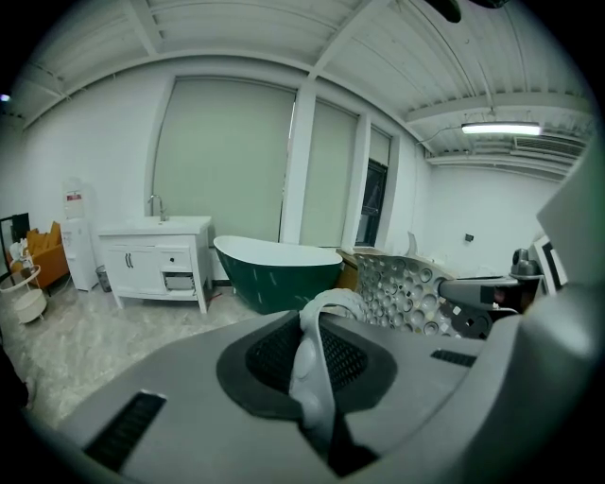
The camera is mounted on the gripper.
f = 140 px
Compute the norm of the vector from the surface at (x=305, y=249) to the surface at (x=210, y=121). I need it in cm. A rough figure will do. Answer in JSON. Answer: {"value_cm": 190}
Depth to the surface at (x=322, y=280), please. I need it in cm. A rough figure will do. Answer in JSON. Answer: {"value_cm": 138}
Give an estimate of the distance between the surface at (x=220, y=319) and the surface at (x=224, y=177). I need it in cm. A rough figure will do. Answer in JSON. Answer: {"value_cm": 148}
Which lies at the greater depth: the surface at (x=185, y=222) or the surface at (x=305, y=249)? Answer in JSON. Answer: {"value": "surface at (x=305, y=249)"}
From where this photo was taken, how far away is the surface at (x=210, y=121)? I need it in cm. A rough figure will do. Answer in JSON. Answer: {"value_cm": 112}
